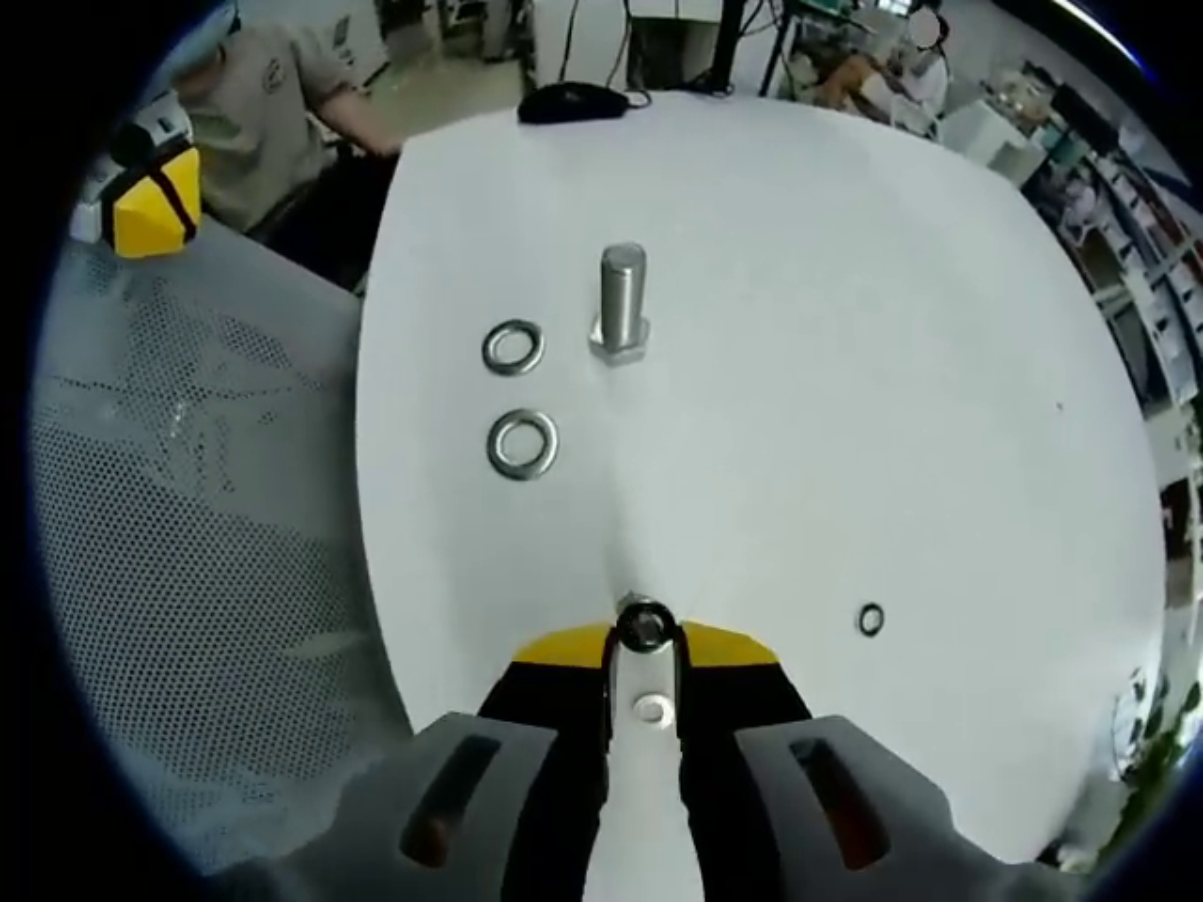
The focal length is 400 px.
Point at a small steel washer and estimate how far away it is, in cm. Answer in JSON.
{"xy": [532, 468], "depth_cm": 19.0}
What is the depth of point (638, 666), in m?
0.165
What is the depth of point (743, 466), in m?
0.196
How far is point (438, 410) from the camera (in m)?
0.198
